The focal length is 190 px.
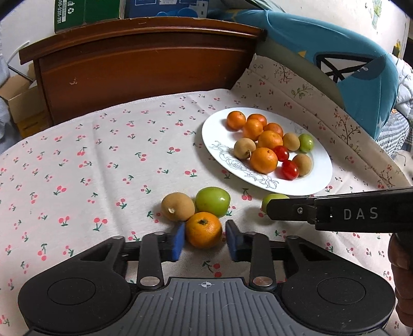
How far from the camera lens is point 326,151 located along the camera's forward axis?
27.7cm

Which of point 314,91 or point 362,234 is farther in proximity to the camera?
point 314,91

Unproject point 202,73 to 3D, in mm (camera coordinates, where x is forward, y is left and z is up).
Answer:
(366, 9, 223)

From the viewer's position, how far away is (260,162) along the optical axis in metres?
0.217

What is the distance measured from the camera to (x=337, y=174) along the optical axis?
25.6 centimetres

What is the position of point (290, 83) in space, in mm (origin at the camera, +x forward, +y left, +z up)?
(317, -163, 187)

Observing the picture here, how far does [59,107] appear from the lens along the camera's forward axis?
10.34 inches

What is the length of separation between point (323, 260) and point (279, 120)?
0.309 meters

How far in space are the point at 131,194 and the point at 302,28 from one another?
408mm

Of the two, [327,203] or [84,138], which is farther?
[84,138]

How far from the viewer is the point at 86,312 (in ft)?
0.129

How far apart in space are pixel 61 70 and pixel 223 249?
1.199 feet

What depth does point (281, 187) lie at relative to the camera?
0.209 meters

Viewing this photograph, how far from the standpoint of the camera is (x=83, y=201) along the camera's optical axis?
17.5 cm

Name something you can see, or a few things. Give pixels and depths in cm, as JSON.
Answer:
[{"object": "dark wooden headboard", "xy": [145, 64], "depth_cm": 29.8}, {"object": "brown fruit", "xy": [177, 207], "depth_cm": 16.6}, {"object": "green fruit", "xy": [213, 202], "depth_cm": 17.2}, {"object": "small orange", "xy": [204, 230], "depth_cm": 14.9}, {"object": "blue cushion", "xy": [335, 52], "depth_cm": 22.0}]

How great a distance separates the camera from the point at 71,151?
22.2cm

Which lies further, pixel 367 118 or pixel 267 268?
pixel 367 118

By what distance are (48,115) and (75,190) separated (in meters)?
0.216
